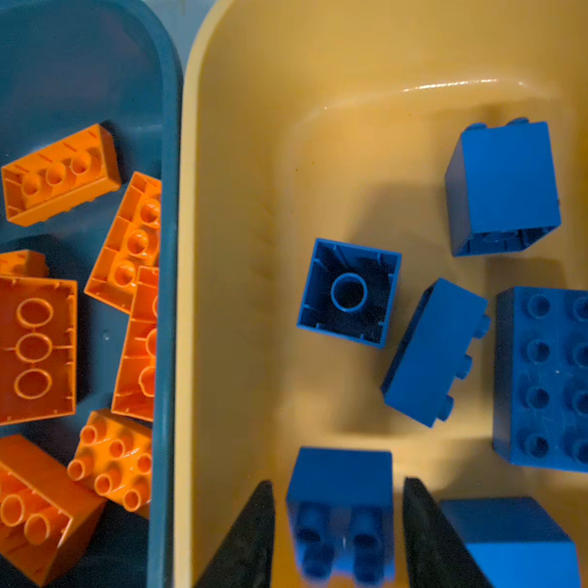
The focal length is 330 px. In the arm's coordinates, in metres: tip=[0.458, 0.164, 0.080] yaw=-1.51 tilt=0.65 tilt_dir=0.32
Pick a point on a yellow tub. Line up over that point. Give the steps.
Yellow tub: pixel (334, 94)
Spot straight below the gripper: (331, 496)
Error right in the image ≈ -0.006 m
Error up in the image ≈ 0.159 m
Image right, in the arm's axes = (cos(yaw), sin(yaw)) = (cos(-1.51), sin(-1.51)) = (0.061, -0.998)
Image up, in the arm's axes = (-sin(yaw), cos(yaw)) = (0.998, 0.061)
Move = error right × image right + error up × image up = -0.006 × (0.061, -0.998) + 0.159 × (0.998, 0.061) = (0.158, 0.016) m
Target = tip + move = (0.458, 0.164) + (0.158, 0.016) = (0.616, 0.180) m
Length of the move = √(0.158² + 0.016²) = 0.159 m
Lined up already (within 0.02 m)? 0.159 ≥ 0.02, so no
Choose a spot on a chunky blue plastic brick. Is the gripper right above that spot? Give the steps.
Chunky blue plastic brick: pixel (547, 372)
Spot straight below the gripper: (331, 496)
Error right in the image ≈ 0.076 m
Error up in the image ≈ 0.032 m
Image right, in the arm's axes = (cos(yaw), sin(yaw)) = (cos(-1.51), sin(-1.51)) = (0.061, -0.998)
Image up, in the arm's axes = (-sin(yaw), cos(yaw)) = (0.998, 0.061)
Move = error right × image right + error up × image up = 0.076 × (0.061, -0.998) + 0.032 × (0.998, 0.061) = (0.037, -0.074) m
Target = tip + move = (0.458, 0.164) + (0.037, -0.074) = (0.495, 0.090) m
Length of the move = √(0.037² + (-0.074)²) = 0.083 m
Lined up (within 0.02 m)? 0.083 ≥ 0.02, so no
